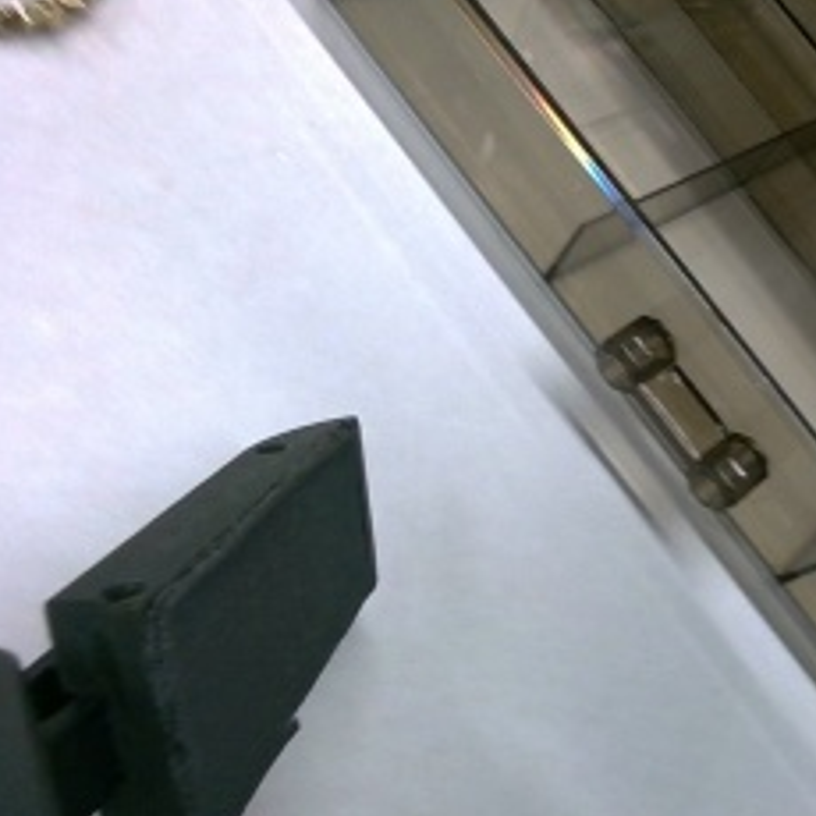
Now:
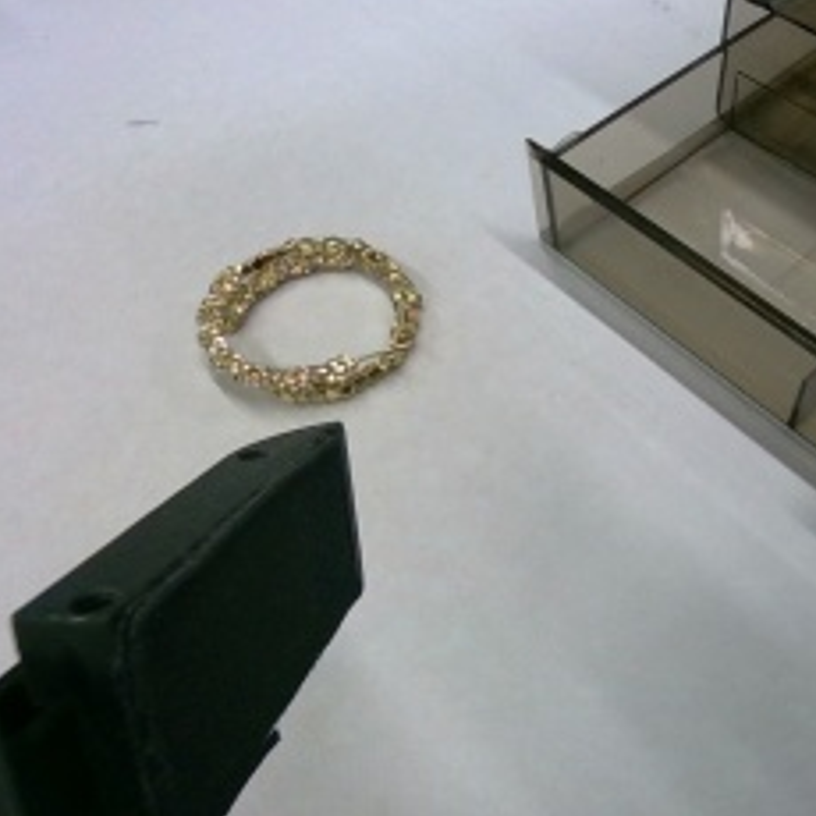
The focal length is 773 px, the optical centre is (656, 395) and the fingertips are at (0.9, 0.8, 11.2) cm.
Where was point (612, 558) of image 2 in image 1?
[303, 354]
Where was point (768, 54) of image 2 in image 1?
out of view
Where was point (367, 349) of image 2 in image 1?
out of view
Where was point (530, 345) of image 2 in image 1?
[259, 83]
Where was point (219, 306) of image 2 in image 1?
out of view
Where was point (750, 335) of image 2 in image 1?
[533, 170]
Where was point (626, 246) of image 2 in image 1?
[421, 23]
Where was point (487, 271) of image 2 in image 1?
out of view
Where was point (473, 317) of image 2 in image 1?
[187, 19]
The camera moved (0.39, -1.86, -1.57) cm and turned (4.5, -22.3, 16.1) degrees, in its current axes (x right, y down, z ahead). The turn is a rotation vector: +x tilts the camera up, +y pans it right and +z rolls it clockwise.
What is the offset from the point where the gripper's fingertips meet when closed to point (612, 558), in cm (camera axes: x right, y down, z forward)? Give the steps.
Match in image 1: (303, 354)
Lens distortion: small
Corrected for the turn = (303, 354) rotated by (-4.5, 22.3, -16.1) degrees = (632, 466)
Disparity in y = 466 - 558 = -92 px
Pixels from centre = 466 - 395 = 71 px
Depth = (focal length · move down - pixels from centre · move ahead) / disparity = (773 · (-1.86) - 71 · (-1.57)) / (-92) = (-1437.78 - (-111.47)) / (-92) = -1326.31 / (-92) = 14.4 cm
Right of the camera = (x - centre x) · depth / focal length = (612 - 656) · 14.4 / 773 = -0.8 cm
Down from the camera = (y - centre y) · depth / focal length = (558 - 395) · 14.4 / 773 = 3.0 cm
Offset = (right, down, depth) - fingertips = (-0.8, 3.0, 14.4) - (0.9, 0.8, 11.2) = (-1.7, 2.2, 3.2) cm
Would closing now pinch that exact spot? no
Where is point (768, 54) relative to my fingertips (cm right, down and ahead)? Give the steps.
Match in image 1: out of view, so can't triangulate
Depth by eye ≈ 19.3 cm
Right of the camera = (x - centre x) · depth / focal length = (768 - 656) · 19.3 / 773 = 2.8 cm
Down from the camera = (y - centre y) · depth / focal length = (54 - 395) · 19.3 / 773 = -8.5 cm
Offset = (right, down, depth) - fingertips = (2.8, -8.5, 19.3) - (0.9, 0.8, 11.2) = (1.9, -9.3, 8.1) cm
Would closing now pinch that exact spot? no
